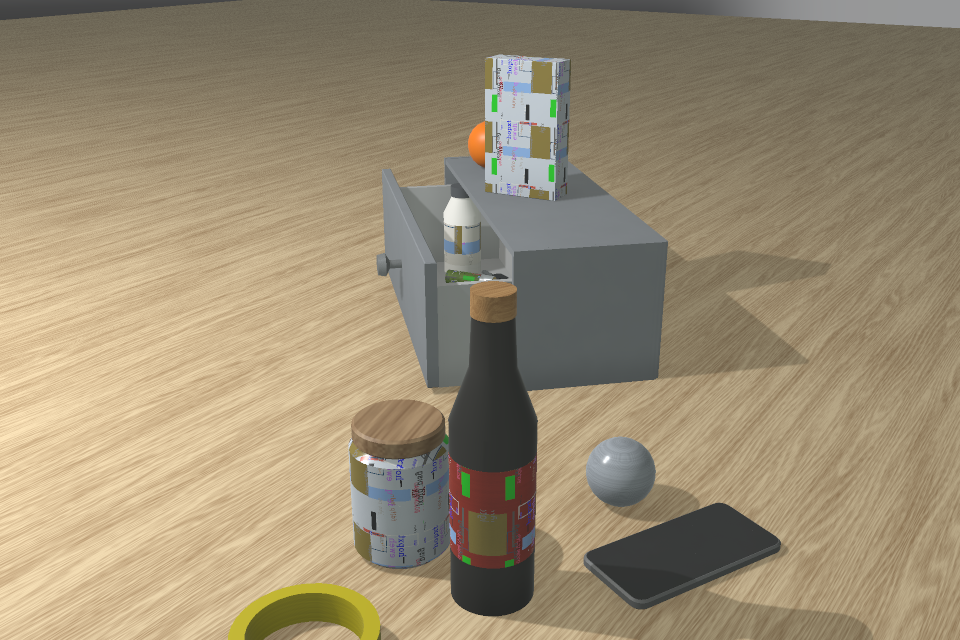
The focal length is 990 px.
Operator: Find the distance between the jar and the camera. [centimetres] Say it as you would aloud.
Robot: seventy centimetres
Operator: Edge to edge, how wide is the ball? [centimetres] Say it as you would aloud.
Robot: six centimetres
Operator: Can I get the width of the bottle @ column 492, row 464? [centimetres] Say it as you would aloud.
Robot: six centimetres
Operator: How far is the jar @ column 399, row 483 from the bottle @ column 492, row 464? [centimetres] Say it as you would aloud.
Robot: nine centimetres
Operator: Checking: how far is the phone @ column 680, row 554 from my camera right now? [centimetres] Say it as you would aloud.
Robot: seventy-four centimetres
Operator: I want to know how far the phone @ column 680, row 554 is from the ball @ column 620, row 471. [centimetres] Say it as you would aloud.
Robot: eight centimetres
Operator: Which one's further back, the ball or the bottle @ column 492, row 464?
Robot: the ball
